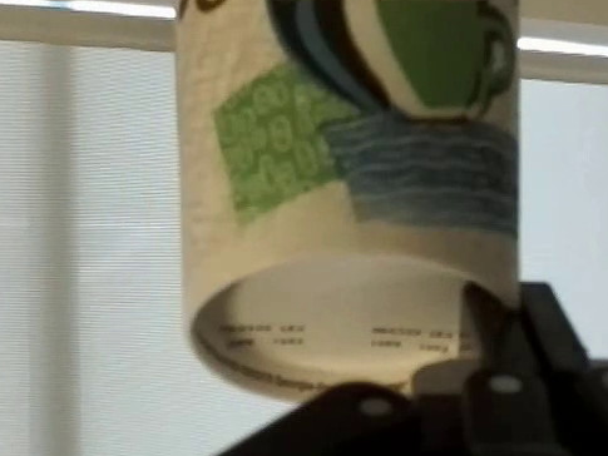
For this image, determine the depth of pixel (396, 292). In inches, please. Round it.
7in
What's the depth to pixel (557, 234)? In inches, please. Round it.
46in
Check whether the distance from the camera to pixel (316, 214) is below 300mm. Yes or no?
yes
